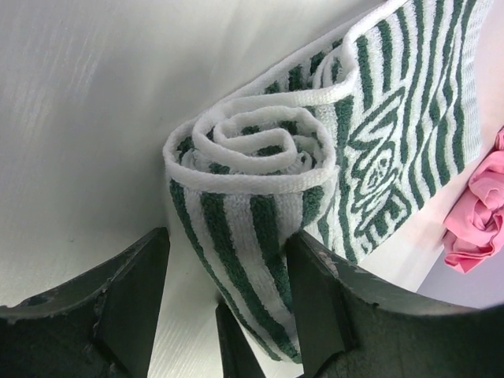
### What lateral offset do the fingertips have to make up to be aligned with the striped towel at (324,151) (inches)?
It's 1.5in to the right.

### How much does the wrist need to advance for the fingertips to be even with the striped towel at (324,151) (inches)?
That'd be 0.4in.

